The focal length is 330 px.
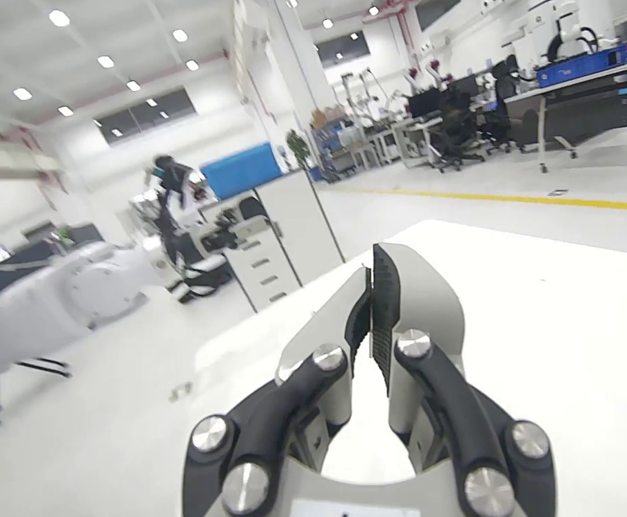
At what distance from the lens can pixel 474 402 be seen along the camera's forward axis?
0.068 metres

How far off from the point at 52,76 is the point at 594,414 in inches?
252.88

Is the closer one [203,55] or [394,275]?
[394,275]

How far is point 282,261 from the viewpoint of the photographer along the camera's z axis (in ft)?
9.395

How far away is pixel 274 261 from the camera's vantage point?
9.320 ft

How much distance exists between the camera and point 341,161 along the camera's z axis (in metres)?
6.192

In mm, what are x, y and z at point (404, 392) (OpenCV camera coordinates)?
(24, 35, 83)

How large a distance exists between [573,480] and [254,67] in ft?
22.495

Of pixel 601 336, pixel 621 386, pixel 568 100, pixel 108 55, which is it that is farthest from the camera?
pixel 108 55

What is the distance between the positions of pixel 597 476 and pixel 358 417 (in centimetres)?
21.2

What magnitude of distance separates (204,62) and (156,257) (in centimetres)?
688.4

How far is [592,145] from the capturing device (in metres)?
2.744

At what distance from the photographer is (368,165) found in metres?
6.236

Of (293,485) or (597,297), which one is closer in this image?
(293,485)

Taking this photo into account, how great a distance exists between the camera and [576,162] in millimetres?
2578

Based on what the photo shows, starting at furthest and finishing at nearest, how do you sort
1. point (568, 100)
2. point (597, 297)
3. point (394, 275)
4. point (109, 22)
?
point (109, 22) > point (568, 100) > point (597, 297) > point (394, 275)

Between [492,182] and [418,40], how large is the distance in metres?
4.742

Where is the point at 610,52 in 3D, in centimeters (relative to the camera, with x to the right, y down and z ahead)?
(205.2, -144.7, 197.8)

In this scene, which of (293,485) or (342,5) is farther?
(342,5)

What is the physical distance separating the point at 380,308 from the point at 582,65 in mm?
3186

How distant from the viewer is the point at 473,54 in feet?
18.107

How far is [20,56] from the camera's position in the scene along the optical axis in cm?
397.2

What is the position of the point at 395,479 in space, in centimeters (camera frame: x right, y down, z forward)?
(6.8, 18.5, 25.9)
